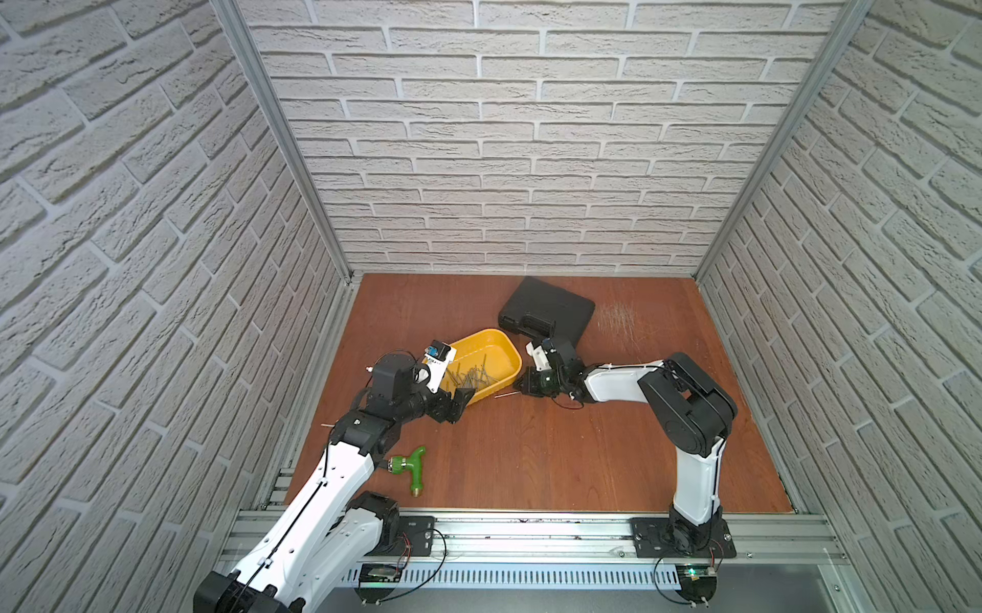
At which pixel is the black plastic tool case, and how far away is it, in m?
(538, 309), 1.086 m
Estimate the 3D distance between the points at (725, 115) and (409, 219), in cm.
85.7
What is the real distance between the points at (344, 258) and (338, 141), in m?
0.395
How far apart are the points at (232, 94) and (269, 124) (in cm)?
12.1
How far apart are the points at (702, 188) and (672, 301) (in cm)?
34.3
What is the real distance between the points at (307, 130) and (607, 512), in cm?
112.4
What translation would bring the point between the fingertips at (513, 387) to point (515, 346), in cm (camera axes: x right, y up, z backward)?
0.4, 10.8, -0.6
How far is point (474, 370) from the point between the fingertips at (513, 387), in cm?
11.4
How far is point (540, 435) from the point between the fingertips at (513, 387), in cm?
13.8
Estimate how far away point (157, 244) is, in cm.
57.3
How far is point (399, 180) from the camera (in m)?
1.009
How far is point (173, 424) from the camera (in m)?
0.617
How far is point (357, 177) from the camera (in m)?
1.003
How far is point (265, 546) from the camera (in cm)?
42.6
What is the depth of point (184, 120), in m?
0.622
